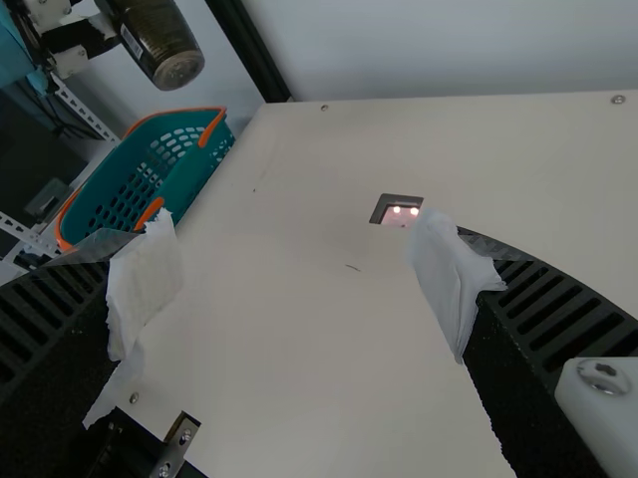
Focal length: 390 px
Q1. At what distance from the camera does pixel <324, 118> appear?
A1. 27.6 inches

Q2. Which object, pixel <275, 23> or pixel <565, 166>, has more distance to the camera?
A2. pixel <275, 23>

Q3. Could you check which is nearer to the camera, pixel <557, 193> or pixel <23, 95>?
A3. pixel <557, 193>

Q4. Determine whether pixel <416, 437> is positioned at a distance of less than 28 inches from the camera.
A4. yes

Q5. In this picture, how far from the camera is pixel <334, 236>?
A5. 21.3 inches

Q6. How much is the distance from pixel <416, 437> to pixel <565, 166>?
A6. 13.7 inches

